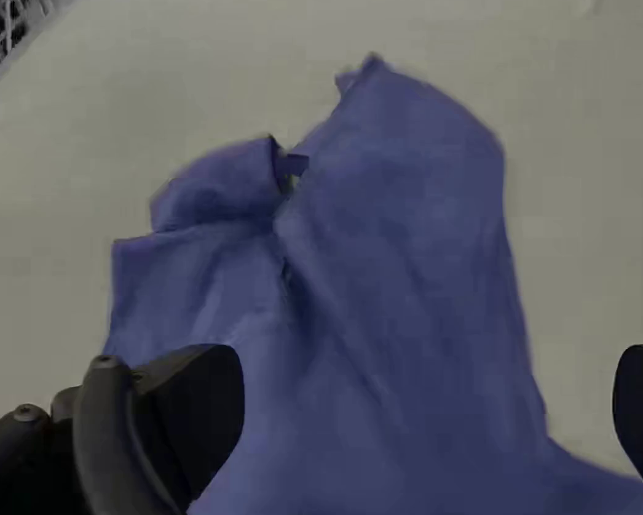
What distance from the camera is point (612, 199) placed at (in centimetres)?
18.0

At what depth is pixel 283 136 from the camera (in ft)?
0.877

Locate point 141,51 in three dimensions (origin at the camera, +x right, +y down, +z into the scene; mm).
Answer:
(-276, -261, 407)

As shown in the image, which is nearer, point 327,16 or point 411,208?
point 411,208

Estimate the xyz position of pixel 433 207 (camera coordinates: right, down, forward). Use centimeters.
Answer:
(6.4, -2.8, 19.2)

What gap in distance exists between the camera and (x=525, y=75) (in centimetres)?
25.0

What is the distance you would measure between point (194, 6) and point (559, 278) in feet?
2.010

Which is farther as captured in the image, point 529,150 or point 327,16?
point 327,16

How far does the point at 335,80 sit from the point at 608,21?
0.396 m

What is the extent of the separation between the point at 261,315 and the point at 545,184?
199 mm

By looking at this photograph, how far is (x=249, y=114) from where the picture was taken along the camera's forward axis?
0.945ft

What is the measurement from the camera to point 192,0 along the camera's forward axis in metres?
0.475

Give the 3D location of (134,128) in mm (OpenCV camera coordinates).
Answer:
(-197, -114, 316)

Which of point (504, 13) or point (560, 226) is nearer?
point (560, 226)

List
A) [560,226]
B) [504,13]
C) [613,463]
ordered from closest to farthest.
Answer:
[613,463], [560,226], [504,13]

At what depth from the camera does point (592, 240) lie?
0.569 feet

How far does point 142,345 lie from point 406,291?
0.156 metres

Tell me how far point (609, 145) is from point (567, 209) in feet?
0.281

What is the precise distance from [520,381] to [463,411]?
33mm

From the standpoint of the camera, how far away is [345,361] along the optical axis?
0.568 ft

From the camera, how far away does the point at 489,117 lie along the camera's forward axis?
235 millimetres

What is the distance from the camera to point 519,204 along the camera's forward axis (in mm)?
197

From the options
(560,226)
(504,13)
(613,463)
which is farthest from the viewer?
(504,13)
